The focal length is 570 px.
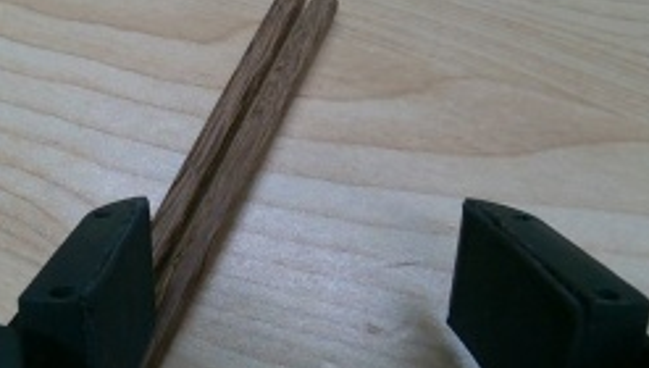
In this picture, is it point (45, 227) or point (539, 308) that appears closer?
point (539, 308)

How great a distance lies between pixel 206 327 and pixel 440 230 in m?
0.054

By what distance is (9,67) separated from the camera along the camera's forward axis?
0.464ft

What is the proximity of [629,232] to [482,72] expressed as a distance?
51 millimetres

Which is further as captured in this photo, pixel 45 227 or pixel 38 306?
pixel 45 227

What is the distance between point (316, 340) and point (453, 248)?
0.036m

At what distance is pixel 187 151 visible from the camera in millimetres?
132

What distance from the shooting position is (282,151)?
13.4cm

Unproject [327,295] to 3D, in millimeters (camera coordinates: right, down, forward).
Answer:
(0, 23, 116)

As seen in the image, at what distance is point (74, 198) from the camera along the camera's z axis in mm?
123

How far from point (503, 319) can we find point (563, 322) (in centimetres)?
1.3

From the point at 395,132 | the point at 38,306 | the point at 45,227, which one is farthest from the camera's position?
the point at 395,132

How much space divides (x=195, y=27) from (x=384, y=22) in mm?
51

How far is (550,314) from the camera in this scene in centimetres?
7.4

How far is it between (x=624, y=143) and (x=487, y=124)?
31 mm

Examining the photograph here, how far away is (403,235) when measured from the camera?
12.5cm

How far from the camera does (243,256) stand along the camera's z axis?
0.119 meters

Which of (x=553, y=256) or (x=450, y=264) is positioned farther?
(x=450, y=264)

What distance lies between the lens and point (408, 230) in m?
0.126

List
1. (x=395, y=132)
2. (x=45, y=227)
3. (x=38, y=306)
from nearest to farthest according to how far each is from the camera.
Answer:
(x=38, y=306) → (x=45, y=227) → (x=395, y=132)

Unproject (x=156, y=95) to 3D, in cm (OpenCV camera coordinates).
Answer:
(-4.2, -2.2, 14.0)

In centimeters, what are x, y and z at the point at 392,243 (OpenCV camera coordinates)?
(1.4, 1.3, 12.4)

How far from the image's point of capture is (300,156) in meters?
0.134
